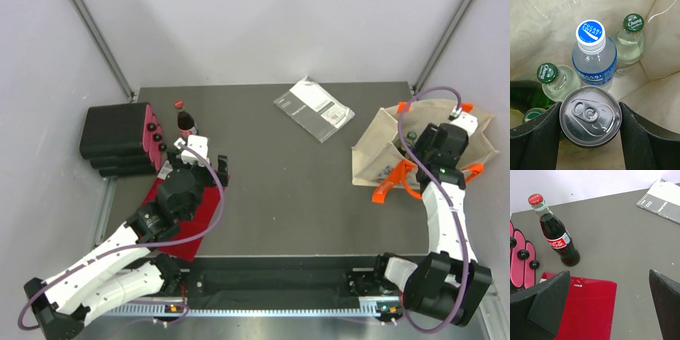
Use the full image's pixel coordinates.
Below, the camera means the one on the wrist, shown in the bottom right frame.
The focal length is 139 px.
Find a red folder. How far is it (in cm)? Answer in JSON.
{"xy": [588, 308], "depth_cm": 38.3}
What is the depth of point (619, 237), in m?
0.505
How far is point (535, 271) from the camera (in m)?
0.458
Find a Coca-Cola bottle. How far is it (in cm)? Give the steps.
Location: (556, 234)
Edges: (544, 235), (563, 224)
Apparent size = sqrt((563 - 544)^2 + (235 - 224)^2) = 22 px
Real size ≈ 5.2 cm
Distance from the camera = focal length * real size / apparent size = 139 * 5.2 / 22 = 32.9 cm
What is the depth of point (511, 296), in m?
0.080
